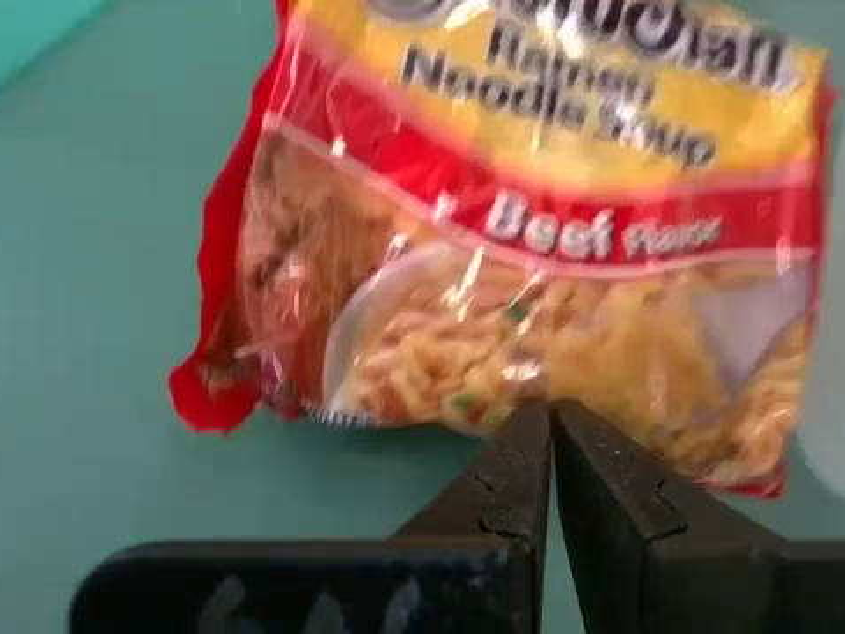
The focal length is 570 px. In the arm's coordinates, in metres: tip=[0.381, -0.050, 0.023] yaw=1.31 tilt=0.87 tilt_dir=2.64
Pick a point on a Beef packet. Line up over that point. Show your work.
Beef packet: at (513, 247)
Where the gripper would land: (518, 451)
Error right in the picture ≈ -0.013 m
Error up in the picture ≈ 0.026 m
Picture right, in the arm's axes = (cos(yaw), sin(yaw)) = (cos(1.31), sin(1.31)) = (0.258, 0.966)
Picture up, in the arm's axes = (-sin(yaw), cos(yaw)) = (-0.966, 0.258)
Move = error right · picture right + error up · picture up = -0.013 · (0.258, 0.966) + 0.026 · (-0.966, 0.258) = (-0.028, -0.006) m
Goal = tip + move = (0.381, -0.050) + (-0.028, -0.006) = (0.353, -0.056) m
Distance to move = √((-0.028)² + (-0.006)²) = 0.029 m
Lined up before moving (within 0.02 m)? 0.029 ≥ 0.02, so no
